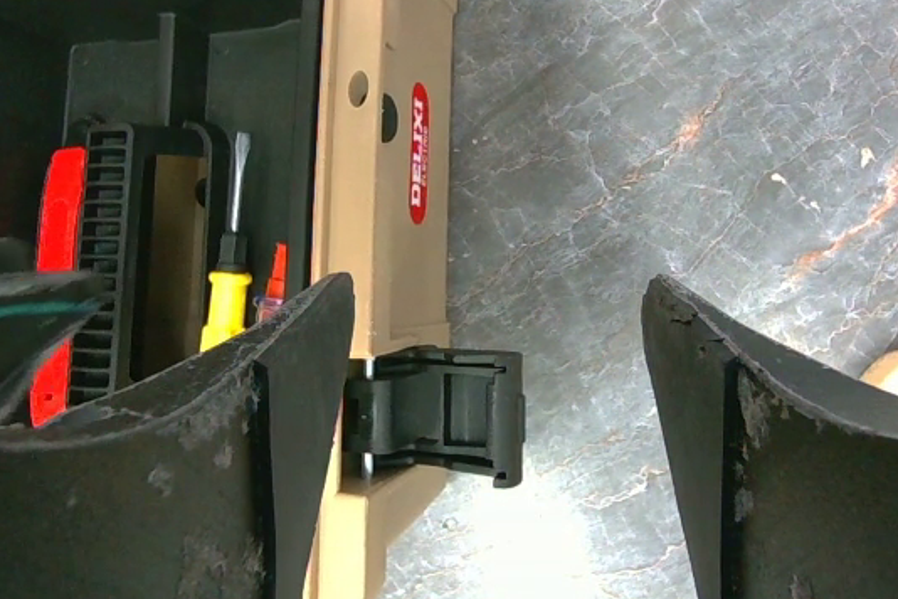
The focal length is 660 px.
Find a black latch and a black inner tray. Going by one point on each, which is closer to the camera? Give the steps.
Black latch: at (443, 408), depth ≈ 28.3 cm
Black inner tray: at (211, 37), depth ≈ 33.8 cm
Depths: 28.3 < 33.8
Answer: black latch
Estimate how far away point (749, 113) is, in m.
0.384
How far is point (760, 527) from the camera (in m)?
0.083
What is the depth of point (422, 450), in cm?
28.0
